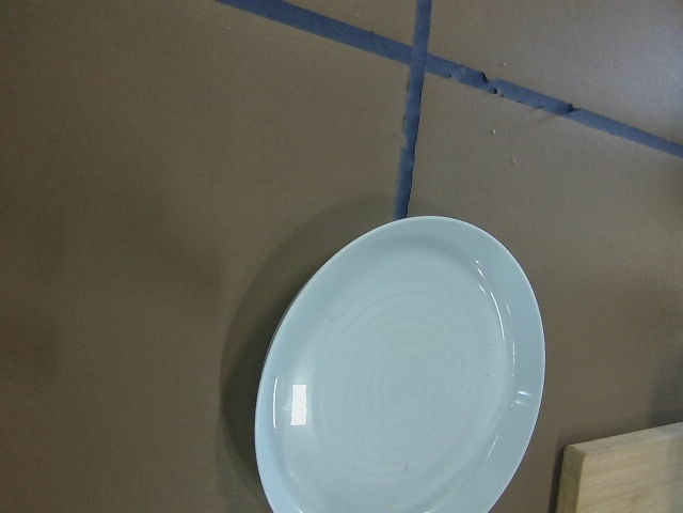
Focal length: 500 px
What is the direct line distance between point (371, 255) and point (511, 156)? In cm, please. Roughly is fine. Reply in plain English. The direct distance between point (371, 255) and point (511, 156) works out to 12 cm.
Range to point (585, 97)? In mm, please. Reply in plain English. The depth of point (585, 97) is 337 mm.
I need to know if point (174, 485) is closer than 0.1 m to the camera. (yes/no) no
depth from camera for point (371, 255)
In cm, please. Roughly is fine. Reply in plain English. Relative to the camera, point (371, 255) sits at a depth of 25 cm.
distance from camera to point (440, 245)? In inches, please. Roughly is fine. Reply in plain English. In this image, the depth of point (440, 245) is roughly 11 in.
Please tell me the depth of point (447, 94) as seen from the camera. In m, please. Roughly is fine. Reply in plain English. The camera sees point (447, 94) at a depth of 0.28 m.
